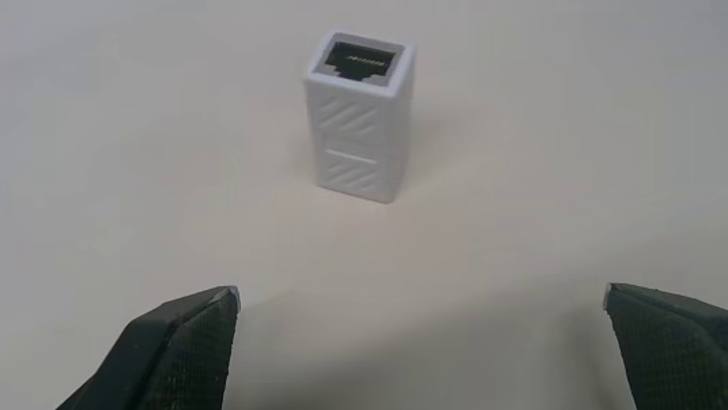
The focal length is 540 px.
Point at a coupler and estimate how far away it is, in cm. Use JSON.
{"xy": [358, 115], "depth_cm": 10.9}
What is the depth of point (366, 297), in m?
0.115
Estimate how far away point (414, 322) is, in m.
0.111
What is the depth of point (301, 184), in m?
0.130
